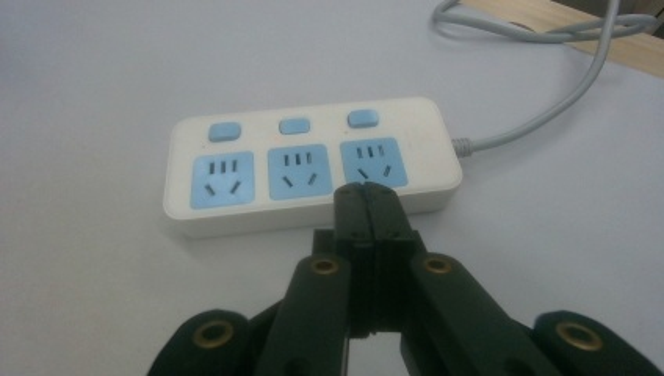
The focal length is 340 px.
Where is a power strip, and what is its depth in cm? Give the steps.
Position in the image: (262, 163)
Opposite edges: (166, 180), (454, 149)
Apparent span = √((454 − 166)² + (180 − 149)²) = 290 px
True span ≈ 16.6 cm
Distance = focal length × true span ÷ apparent span = 340 × 16.6 ÷ 290 = 19.5 cm
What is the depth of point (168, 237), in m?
0.203
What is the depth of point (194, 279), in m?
0.191
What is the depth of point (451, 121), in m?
0.253
